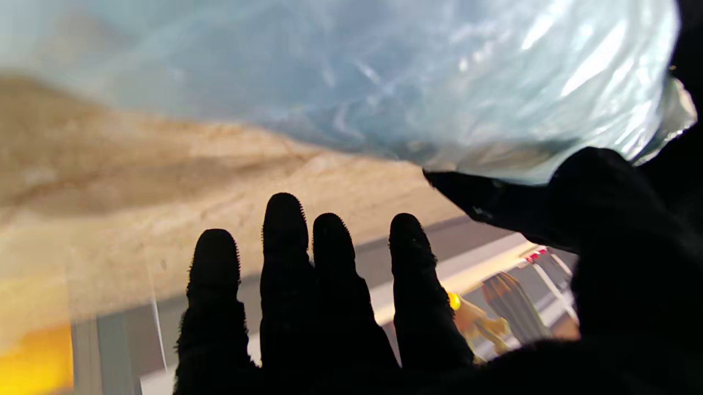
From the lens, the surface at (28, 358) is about 28.4 cm away.
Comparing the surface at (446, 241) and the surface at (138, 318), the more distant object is the surface at (446, 241).
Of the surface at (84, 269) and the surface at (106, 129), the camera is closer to the surface at (106, 129).
